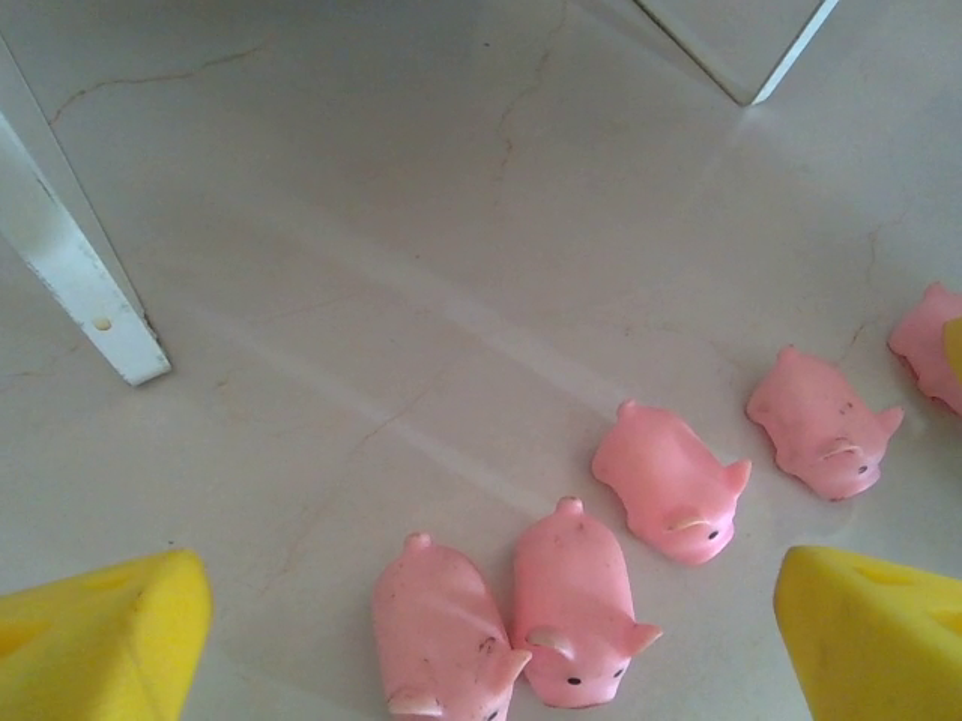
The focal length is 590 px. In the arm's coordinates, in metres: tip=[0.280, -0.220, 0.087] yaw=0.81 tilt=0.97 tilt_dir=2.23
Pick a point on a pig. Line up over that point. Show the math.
Pig: pixel (453, 667)
Spot straight below the gripper: (447, 612)
Offset right in the image: about 0.002 m
Offset up in the image: about -0.012 m
Image right, in the arm's axes = (cos(yaw), sin(yaw)) = (cos(0.81), sin(0.81)) = (0.689, 0.724)
Image up, in the arm's axes = (-sin(yaw), cos(yaw)) = (-0.724, 0.689)
Move = offset right * image right + offset up * image up = 0.002 * (0.689, 0.724) + (-0.012) * (-0.724, 0.689) = (0.010, -0.007) m
New position = tip + move = (0.280, -0.220) + (0.010, -0.007) = (0.290, -0.227) m
Length of the move = sqrt(0.010^2 + (-0.007)^2) = 0.012 m
Lined up to begin with (within 0.02 m)? 0.012 < 0.02, so yes
